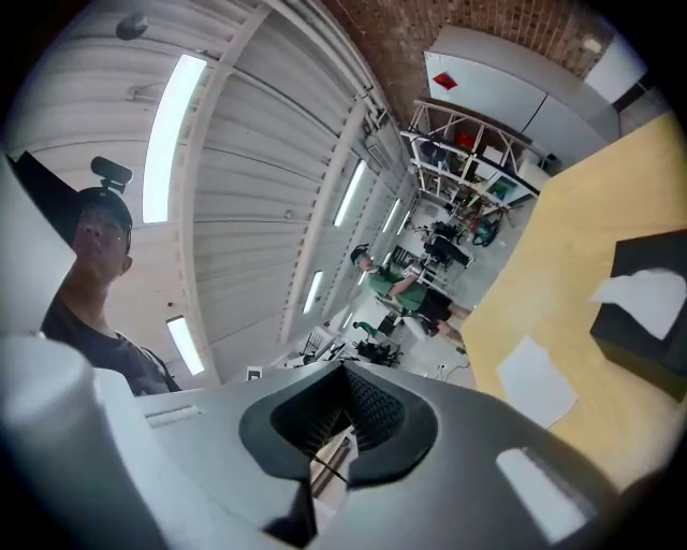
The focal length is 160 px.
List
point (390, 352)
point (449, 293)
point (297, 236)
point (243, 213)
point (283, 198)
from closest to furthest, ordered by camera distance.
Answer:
point (243, 213)
point (283, 198)
point (297, 236)
point (449, 293)
point (390, 352)

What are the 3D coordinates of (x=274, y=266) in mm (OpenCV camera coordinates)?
(-1161, -224, 2630)

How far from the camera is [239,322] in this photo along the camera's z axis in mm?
2569

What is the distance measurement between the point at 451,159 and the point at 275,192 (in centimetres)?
308.2

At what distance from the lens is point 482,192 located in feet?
6.630

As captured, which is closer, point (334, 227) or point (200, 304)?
point (200, 304)

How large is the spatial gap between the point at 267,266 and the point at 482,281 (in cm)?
344.9

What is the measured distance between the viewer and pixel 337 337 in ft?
16.236

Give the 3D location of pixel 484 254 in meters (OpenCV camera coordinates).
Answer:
(2.703, -0.502, 2.529)

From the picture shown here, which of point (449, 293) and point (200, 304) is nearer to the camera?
point (200, 304)

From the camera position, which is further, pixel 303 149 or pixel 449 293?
pixel 449 293

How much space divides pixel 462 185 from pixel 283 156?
8.243 ft

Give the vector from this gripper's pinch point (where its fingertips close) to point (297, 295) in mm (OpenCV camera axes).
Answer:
(-984, 292, 3392)

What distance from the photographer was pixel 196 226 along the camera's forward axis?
1.300 metres

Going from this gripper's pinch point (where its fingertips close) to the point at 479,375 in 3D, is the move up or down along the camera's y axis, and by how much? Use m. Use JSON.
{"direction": "down", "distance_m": 0.161}

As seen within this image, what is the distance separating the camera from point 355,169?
2.320 meters

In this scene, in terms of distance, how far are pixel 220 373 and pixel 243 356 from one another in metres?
0.620

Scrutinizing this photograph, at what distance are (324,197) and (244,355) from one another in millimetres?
3603

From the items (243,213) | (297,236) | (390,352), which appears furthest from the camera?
(390,352)

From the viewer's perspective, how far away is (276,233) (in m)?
2.283

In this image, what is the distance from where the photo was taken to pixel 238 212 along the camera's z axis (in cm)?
162.7

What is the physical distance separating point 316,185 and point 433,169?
2087 millimetres

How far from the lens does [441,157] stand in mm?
1215

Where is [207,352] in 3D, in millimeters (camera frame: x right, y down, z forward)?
(-2023, 1085, 1907)

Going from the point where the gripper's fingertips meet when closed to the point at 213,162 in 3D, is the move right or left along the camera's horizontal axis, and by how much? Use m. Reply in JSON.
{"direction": "left", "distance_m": 1.213}

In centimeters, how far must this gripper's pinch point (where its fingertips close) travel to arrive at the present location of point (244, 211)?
214.3

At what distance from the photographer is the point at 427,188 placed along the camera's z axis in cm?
406.8
